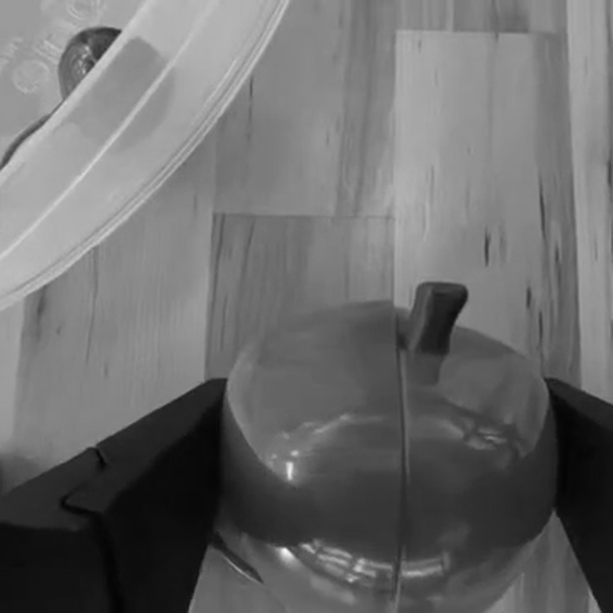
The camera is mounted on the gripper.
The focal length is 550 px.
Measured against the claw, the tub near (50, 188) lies left.
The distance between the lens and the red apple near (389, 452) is 7.8cm.
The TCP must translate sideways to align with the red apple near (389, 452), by 0.4cm to the left.
